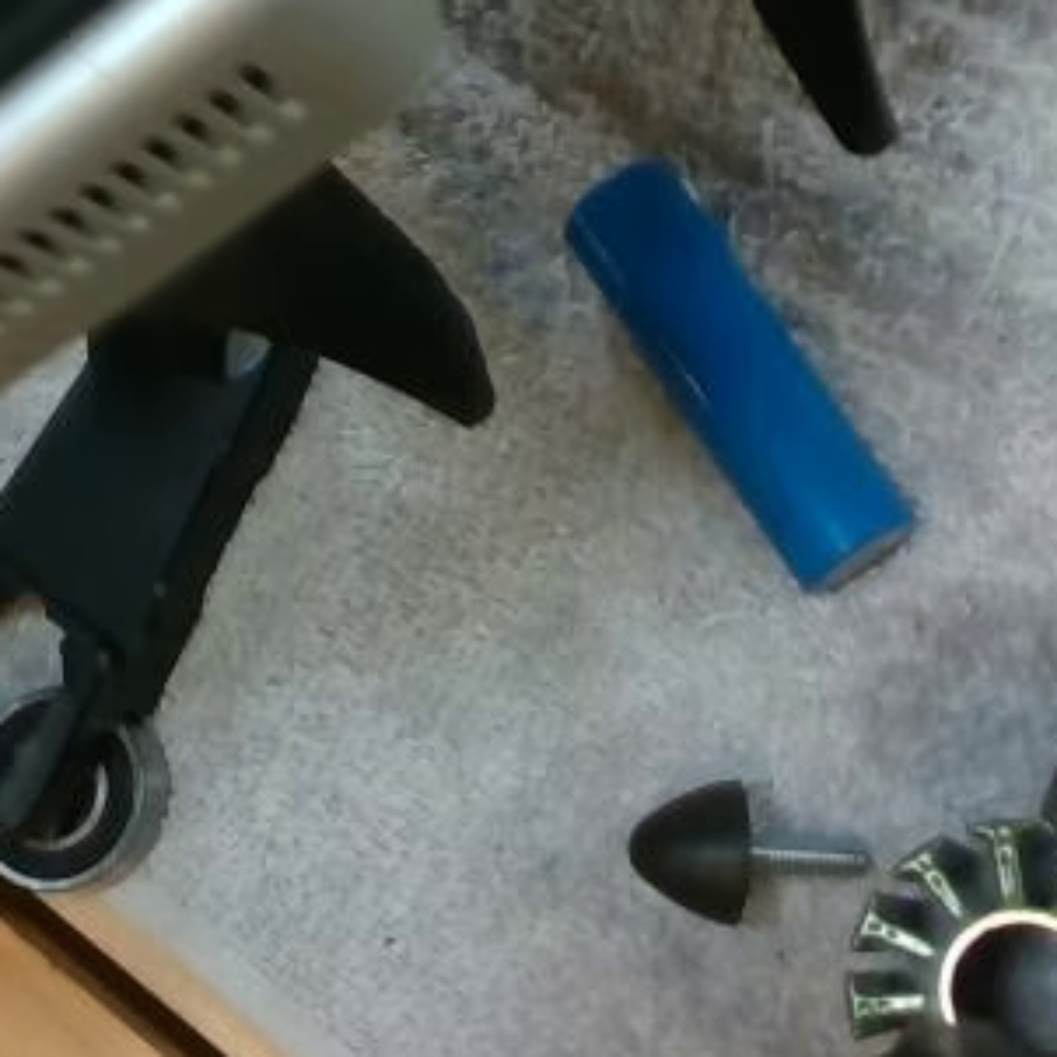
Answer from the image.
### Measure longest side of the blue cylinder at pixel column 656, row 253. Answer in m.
approx. 0.066 meters

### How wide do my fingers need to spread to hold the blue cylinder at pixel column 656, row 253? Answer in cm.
approx. 1.7 centimeters

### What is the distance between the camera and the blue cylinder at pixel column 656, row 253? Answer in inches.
approx. 11.7 inches

